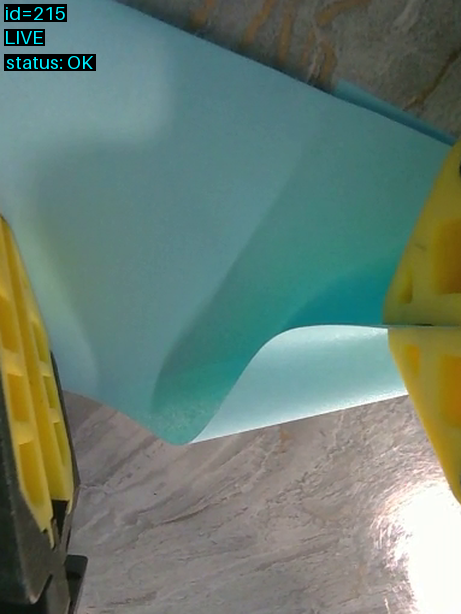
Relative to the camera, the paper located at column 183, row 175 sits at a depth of 0.093 meters.
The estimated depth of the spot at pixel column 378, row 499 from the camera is 0.169 meters.
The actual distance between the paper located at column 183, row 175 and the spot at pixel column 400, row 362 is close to 0.054 meters.
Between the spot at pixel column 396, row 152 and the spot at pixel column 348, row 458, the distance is 0.102 meters.
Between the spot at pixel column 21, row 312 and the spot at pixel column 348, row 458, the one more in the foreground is the spot at pixel column 21, row 312.
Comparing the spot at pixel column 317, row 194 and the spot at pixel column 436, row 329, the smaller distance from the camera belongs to the spot at pixel column 436, row 329.
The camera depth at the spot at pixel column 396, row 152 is 0.090 meters.
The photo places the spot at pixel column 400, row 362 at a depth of 0.083 meters.
